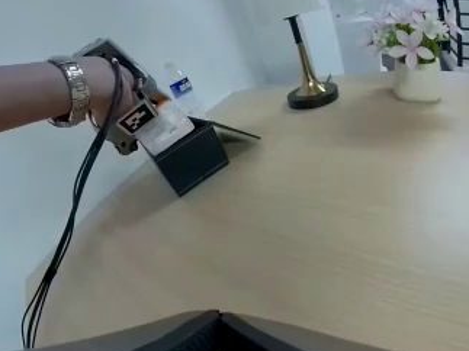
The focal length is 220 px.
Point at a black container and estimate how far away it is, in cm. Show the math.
Pixel: (196, 155)
Edge pixels: (163, 172), (217, 135)
Size in the image = √((217 - 163)² + (172 - 135)²) = 65 px
Actual size ≈ 11.9 cm
Depth = focal length × actual size / size in the image = 220 × 11.9 / 65 = 40.3 cm
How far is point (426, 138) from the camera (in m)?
0.265
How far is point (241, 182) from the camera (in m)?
0.370
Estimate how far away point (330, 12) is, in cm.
103.6
